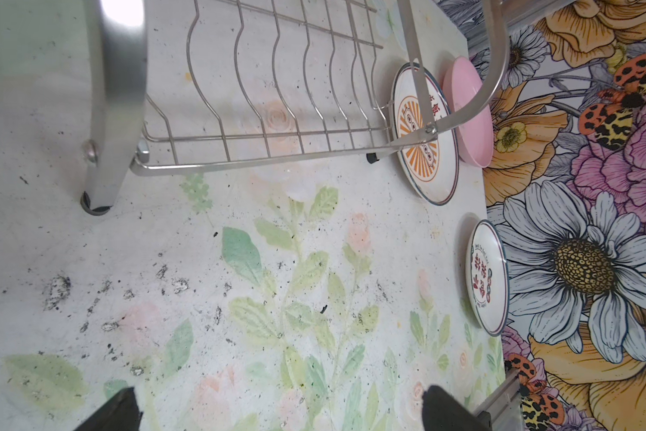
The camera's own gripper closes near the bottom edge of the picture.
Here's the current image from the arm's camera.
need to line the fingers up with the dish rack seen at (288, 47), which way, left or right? Right
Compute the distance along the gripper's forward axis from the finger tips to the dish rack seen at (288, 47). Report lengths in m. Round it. 0.28 meters
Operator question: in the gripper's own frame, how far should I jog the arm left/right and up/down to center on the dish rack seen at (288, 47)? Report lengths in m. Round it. Right: 0.01 meters, up: 0.12 meters
